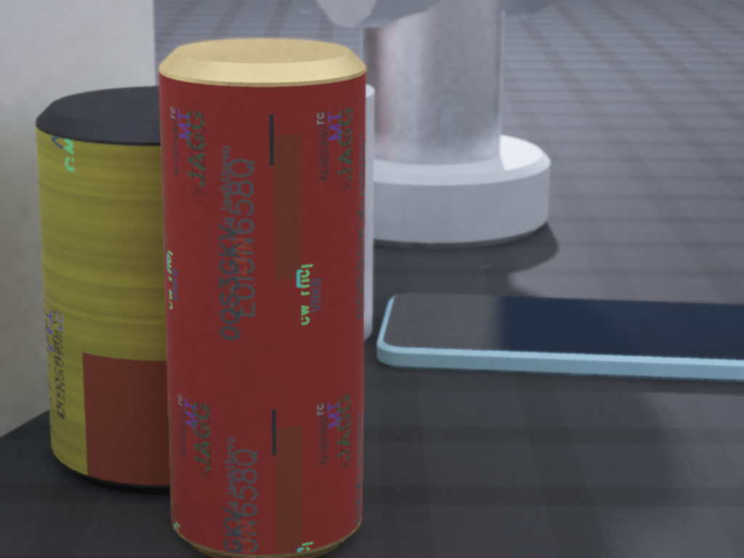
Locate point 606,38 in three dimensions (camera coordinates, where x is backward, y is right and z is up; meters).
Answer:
(-1.439, 0.211, 0.217)

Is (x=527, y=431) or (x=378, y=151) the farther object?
(x=378, y=151)

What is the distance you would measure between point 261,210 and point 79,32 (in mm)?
161

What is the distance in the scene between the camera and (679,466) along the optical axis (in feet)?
1.617

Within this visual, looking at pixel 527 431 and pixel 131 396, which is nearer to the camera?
pixel 131 396

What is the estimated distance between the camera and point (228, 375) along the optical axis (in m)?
0.407

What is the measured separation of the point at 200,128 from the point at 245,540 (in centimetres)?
10.9

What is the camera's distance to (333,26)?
1.499m

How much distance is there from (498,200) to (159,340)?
12.28 inches

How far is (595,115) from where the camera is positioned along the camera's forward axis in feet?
3.497

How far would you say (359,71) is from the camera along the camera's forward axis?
15.82 inches

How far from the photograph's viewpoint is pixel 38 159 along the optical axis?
18.18 inches

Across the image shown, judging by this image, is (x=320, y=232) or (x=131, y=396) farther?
(x=131, y=396)

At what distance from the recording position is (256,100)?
38.6cm

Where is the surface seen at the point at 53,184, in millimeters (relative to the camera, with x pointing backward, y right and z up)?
(-452, -90, 27)

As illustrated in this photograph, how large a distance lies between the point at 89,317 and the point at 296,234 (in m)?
0.087

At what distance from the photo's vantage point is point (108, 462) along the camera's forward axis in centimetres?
46.4

